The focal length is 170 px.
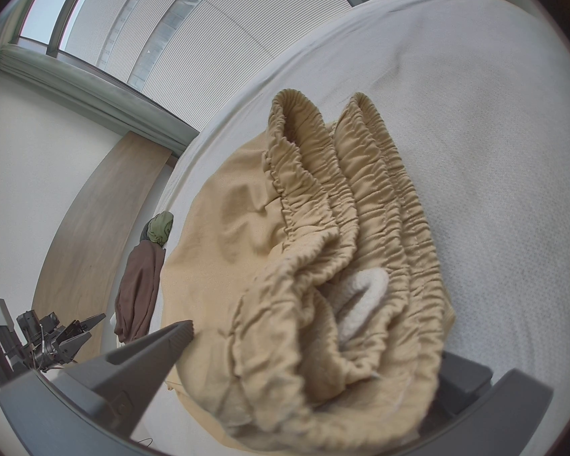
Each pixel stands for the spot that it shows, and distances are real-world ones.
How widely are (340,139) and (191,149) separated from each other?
1.016 meters

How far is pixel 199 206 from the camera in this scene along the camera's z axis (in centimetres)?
15.8

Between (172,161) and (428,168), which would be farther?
(172,161)

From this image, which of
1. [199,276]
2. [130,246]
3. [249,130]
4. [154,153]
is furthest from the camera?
[154,153]

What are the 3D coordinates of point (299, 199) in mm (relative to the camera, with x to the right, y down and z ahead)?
(7, -14, 87)

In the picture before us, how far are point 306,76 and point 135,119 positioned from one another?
131.7cm

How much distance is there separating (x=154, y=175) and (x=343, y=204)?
4.386ft

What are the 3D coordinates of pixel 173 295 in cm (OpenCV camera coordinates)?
(-10.0, 6.0, 13.1)

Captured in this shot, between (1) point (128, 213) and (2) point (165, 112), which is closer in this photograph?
(1) point (128, 213)

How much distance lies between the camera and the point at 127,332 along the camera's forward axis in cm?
29.6

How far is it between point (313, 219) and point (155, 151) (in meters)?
1.478

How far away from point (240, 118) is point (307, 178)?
0.406m

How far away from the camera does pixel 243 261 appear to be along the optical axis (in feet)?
0.380

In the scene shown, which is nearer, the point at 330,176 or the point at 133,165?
the point at 330,176

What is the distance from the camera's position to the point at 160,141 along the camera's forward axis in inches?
40.74

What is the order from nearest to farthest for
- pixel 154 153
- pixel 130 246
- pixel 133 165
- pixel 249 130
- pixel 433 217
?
pixel 433 217 < pixel 249 130 < pixel 130 246 < pixel 133 165 < pixel 154 153

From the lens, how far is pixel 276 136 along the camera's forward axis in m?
0.081

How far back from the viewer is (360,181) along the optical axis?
3.14 inches

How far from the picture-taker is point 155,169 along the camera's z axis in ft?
3.293

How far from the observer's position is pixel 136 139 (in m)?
0.939

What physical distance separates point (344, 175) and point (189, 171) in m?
0.584

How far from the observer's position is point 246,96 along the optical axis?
1.489 feet

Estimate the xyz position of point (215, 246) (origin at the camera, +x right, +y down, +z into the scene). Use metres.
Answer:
(-0.057, 0.015, 0.135)
